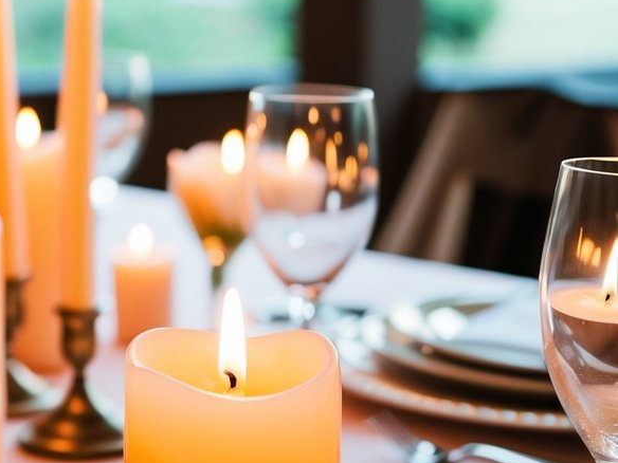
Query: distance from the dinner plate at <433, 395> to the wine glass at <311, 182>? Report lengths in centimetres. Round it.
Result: 13cm
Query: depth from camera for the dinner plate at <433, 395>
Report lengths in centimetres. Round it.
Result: 112cm
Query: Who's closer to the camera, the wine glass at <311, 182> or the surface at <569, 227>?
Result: The surface at <569, 227>
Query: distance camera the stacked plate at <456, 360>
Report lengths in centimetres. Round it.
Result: 112cm
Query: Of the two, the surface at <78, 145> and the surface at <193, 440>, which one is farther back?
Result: The surface at <78, 145>
